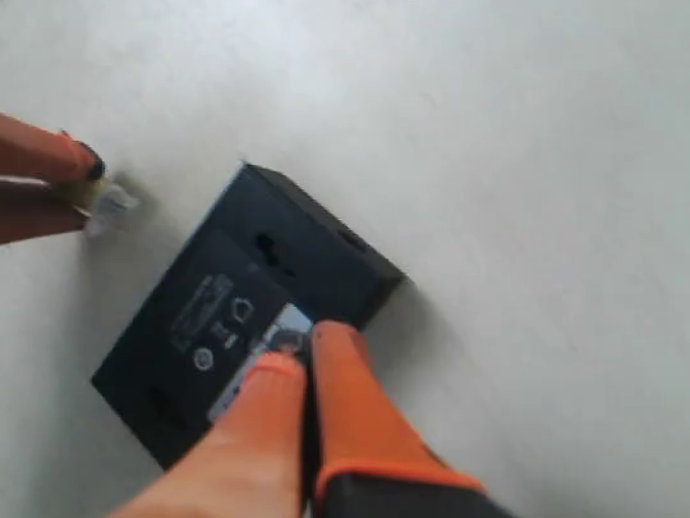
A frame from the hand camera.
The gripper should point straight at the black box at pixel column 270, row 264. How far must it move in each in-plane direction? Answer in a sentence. The planar move that aligns the end effector with the black box at pixel column 270, row 264 is 10 millimeters left and 4 millimeters up.
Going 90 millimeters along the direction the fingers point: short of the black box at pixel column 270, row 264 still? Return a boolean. false
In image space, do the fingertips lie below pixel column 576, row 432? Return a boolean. False.
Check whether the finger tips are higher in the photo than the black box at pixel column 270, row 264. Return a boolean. False.
